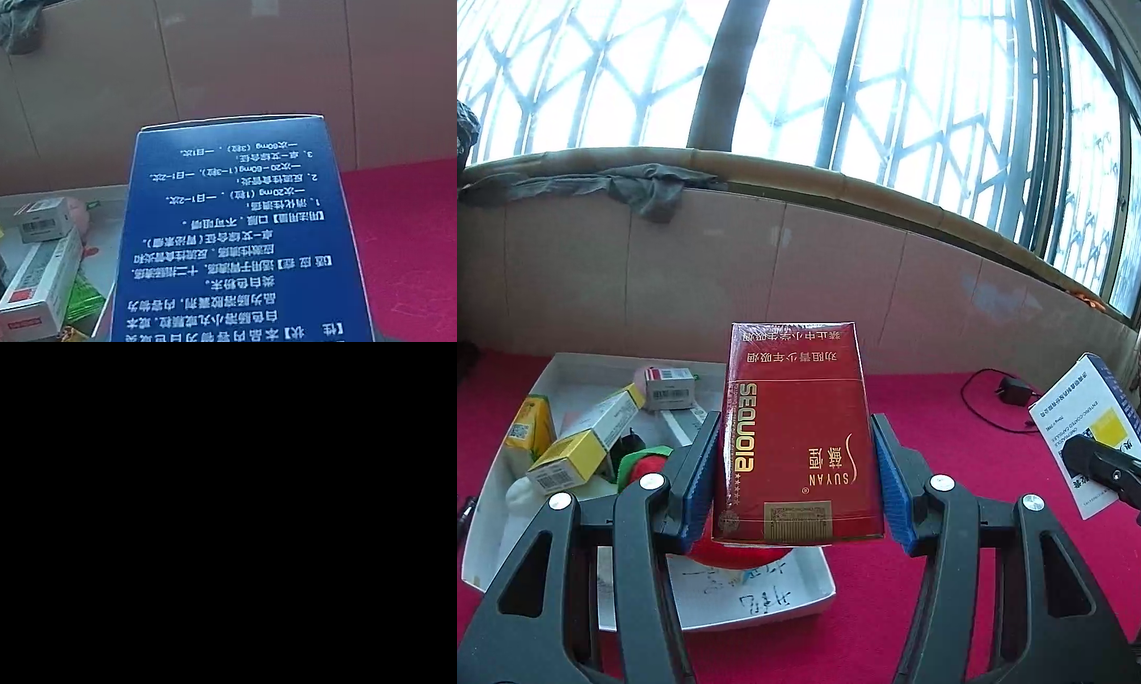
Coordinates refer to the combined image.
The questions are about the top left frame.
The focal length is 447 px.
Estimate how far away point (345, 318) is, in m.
0.08
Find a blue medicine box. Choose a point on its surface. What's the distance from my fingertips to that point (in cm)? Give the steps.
Where the fingertips would meet: at (246, 306), depth ≈ 12.9 cm
Blue medicine box: at (243, 286), depth ≈ 8.3 cm
Forward = object depth - fingertip depth = 8.3 - 12.9 = -4.6 cm
Right of the fingertips ≈ -0.1 cm
Down from the fingertips ≈ -1.7 cm
Distance = √(forward² + right² + down²) = √((-4.6)² + (-0.1)² + (-1.7)²) = 4.9 cm
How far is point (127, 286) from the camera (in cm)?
8.5
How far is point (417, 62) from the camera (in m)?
0.46
